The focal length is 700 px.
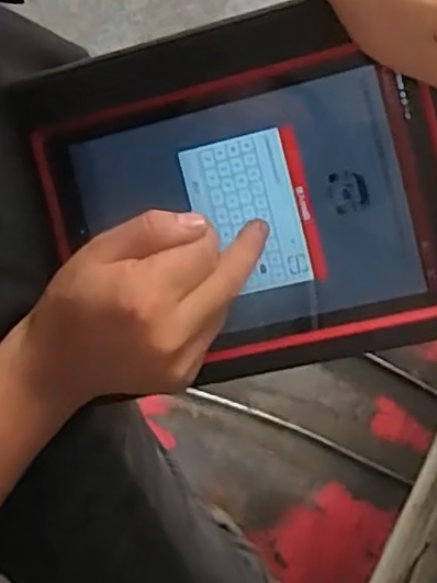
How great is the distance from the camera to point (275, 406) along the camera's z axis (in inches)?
45.19

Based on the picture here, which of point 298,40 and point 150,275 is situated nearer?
point 150,275

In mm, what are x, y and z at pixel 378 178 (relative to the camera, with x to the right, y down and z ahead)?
(94, -67, 404)

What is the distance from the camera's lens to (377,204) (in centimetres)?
40.7

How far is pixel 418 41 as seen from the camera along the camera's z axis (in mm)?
343

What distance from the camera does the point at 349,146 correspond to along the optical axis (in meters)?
0.40

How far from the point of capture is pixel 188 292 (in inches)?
13.76

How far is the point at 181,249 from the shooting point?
353mm

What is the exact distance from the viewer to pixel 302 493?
1169mm

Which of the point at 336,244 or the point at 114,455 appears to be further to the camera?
the point at 114,455

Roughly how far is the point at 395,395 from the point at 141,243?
907 millimetres

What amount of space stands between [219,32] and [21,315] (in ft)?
0.65

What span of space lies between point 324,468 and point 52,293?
34.58 inches

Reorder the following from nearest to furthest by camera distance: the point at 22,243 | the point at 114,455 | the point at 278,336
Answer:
the point at 22,243 < the point at 278,336 < the point at 114,455

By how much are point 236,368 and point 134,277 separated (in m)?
0.12

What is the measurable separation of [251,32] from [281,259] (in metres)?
0.14

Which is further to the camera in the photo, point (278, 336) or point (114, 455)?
point (114, 455)

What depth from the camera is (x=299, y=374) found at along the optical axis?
1.16 meters

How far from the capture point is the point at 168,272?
13.56 inches

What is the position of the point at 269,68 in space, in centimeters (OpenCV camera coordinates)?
(3.0, -13.0, 39.6)

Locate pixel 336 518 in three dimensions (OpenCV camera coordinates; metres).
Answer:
(0.188, 0.353, 1.155)

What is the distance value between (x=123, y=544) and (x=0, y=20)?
40.1cm

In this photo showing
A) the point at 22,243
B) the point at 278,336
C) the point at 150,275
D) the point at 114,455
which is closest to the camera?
the point at 150,275
